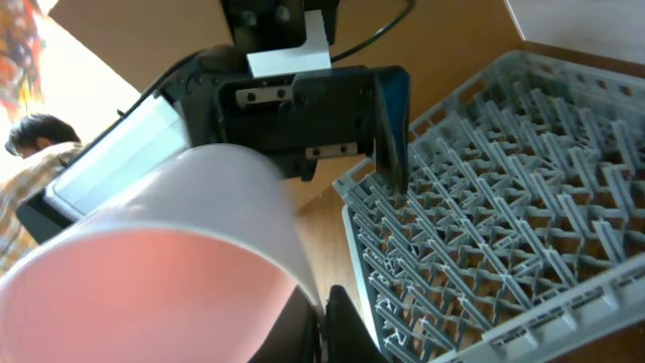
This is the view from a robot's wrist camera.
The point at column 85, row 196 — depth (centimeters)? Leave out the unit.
33.4
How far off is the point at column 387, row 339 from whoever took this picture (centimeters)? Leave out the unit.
48.2
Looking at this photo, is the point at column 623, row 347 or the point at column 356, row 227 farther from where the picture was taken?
point at column 356, row 227
